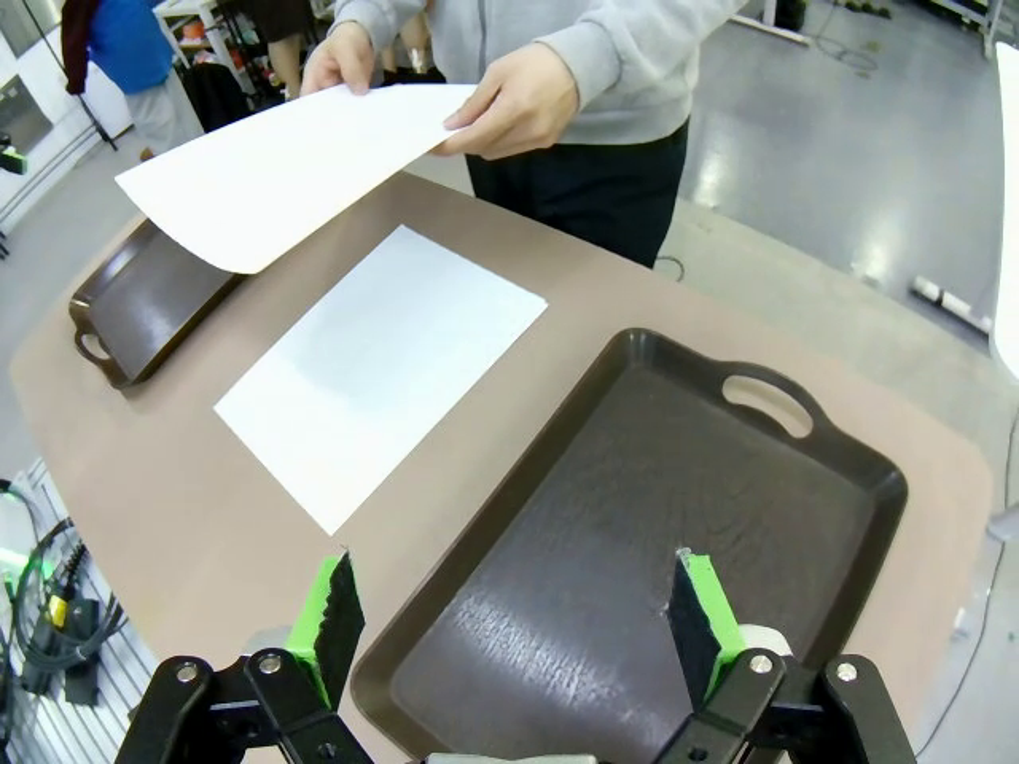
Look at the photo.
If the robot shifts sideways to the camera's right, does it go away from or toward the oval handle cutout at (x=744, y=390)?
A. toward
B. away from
A.
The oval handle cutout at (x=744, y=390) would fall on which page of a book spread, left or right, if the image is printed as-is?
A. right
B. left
A.
